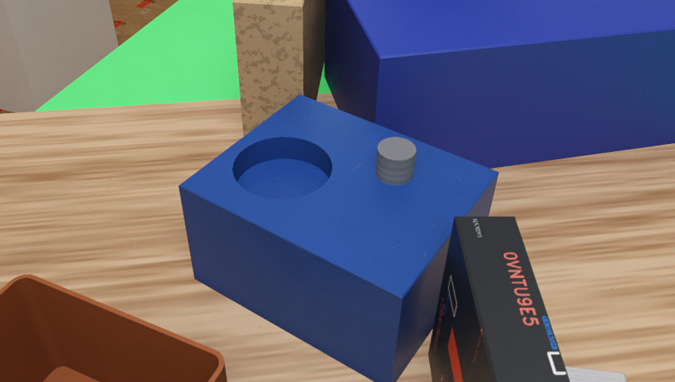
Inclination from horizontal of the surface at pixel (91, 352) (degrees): 90
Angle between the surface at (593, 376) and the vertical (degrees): 90
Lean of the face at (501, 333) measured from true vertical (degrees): 90
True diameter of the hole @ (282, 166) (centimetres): 4
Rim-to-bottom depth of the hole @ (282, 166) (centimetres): 1
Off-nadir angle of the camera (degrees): 49
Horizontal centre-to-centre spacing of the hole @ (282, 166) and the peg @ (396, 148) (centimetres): 4
